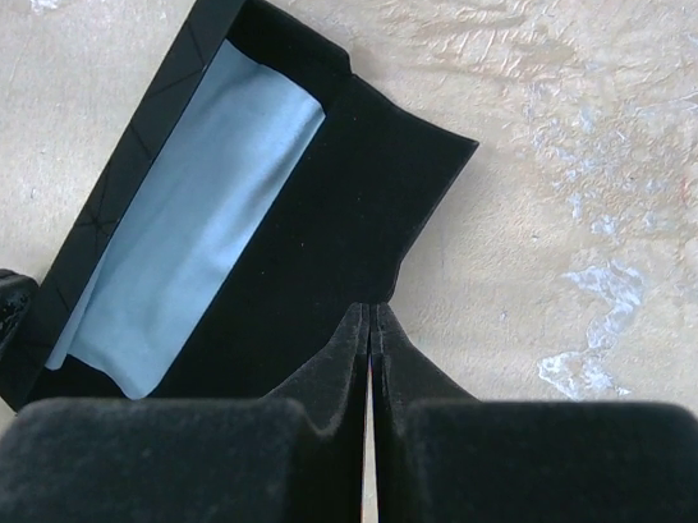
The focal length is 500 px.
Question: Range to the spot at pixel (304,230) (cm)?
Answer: approximately 18.8 cm

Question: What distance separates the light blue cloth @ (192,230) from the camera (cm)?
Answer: approximately 19.0 cm

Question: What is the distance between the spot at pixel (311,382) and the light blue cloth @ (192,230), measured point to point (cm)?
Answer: approximately 11.9 cm

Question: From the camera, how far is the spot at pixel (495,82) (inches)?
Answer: approximately 7.2 in

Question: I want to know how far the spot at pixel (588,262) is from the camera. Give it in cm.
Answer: approximately 18.8 cm

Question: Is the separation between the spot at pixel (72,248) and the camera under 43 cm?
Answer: yes

